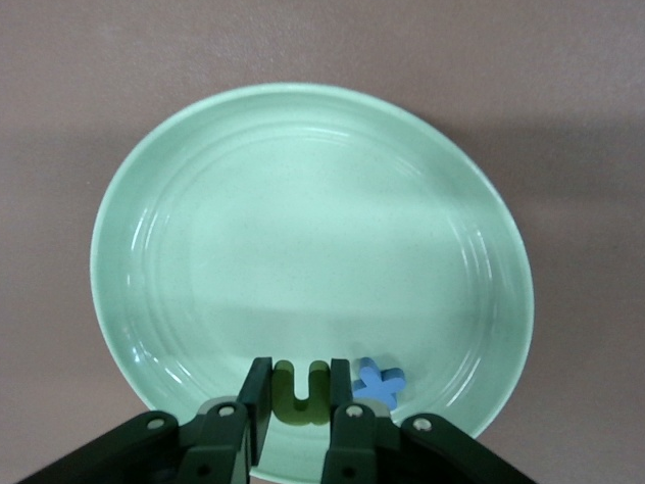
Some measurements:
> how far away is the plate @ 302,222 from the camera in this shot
It's 186 mm away.
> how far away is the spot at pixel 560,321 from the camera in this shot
It's 187 mm away.
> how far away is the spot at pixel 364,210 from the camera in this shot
It's 180 mm away.
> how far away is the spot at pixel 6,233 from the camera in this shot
It's 218 mm away.
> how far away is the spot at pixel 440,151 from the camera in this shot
It's 146 mm away.
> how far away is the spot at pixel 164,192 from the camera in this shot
It's 187 mm away.
